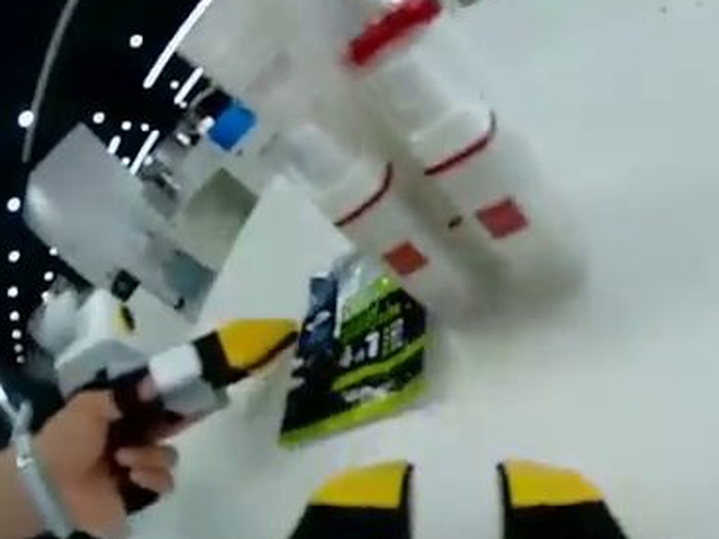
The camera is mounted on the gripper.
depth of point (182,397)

22.7 cm from the camera.

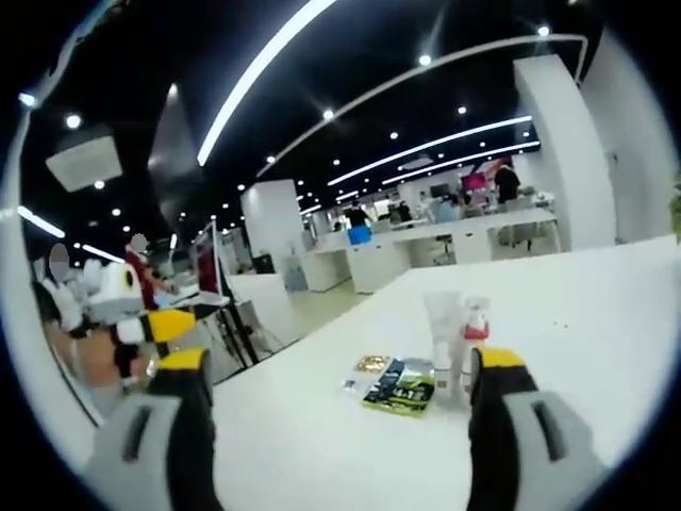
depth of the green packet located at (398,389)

33.8 cm from the camera.

